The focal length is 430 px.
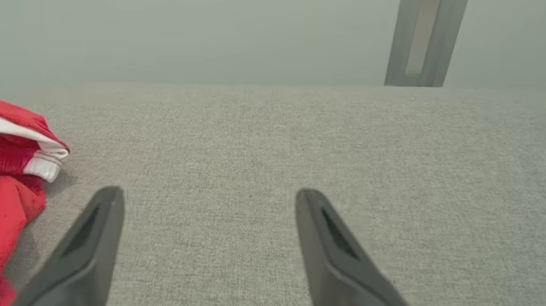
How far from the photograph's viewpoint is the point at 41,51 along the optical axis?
2.344 feet

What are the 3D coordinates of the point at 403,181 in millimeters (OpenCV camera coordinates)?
(87, 20, 308)

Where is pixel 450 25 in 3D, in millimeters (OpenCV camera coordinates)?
(272, -198, 733)

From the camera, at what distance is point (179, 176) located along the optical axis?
11.94 inches

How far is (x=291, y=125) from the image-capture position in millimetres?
374

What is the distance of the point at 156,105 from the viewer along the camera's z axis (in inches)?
16.14

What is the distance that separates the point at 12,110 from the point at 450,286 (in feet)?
0.926

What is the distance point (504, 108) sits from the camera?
0.423 meters

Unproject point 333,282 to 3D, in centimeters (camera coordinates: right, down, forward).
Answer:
(1.1, 2.5, 8.2)

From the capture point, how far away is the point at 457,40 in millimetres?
745

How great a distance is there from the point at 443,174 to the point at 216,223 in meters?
0.162

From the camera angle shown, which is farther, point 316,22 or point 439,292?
point 316,22

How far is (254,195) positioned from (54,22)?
23.43 inches

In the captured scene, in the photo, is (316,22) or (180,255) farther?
(316,22)

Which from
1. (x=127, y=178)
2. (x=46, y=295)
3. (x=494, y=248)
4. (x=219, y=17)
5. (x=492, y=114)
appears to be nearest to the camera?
(x=46, y=295)

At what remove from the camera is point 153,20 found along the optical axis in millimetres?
701

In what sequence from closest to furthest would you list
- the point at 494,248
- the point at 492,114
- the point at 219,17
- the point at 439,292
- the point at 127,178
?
1. the point at 439,292
2. the point at 494,248
3. the point at 127,178
4. the point at 492,114
5. the point at 219,17

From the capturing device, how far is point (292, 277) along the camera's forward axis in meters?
0.233

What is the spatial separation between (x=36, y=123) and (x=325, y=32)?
549 millimetres

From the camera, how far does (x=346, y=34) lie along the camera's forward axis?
735 millimetres

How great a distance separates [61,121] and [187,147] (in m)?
0.138

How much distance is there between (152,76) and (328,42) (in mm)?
304
